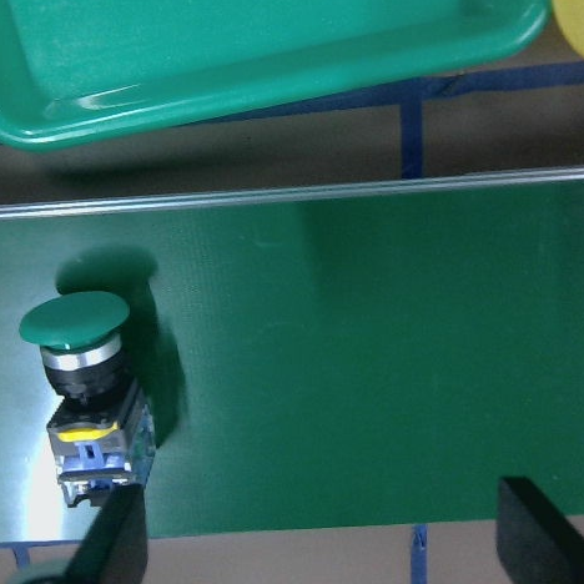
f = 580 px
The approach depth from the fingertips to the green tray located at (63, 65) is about 11.9 cm.
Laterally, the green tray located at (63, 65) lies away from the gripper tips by 10.8 cm left.
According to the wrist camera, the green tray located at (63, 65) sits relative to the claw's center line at 14.5 cm up.
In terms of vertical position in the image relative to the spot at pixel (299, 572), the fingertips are further up.
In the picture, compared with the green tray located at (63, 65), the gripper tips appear lower.
